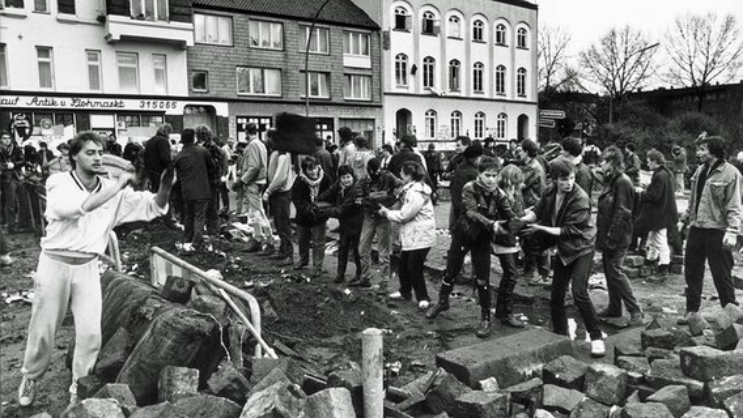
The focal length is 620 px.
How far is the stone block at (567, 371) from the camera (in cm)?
500.0
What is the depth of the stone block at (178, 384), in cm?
408.2
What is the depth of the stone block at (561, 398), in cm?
468.4
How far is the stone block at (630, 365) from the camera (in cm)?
526.0
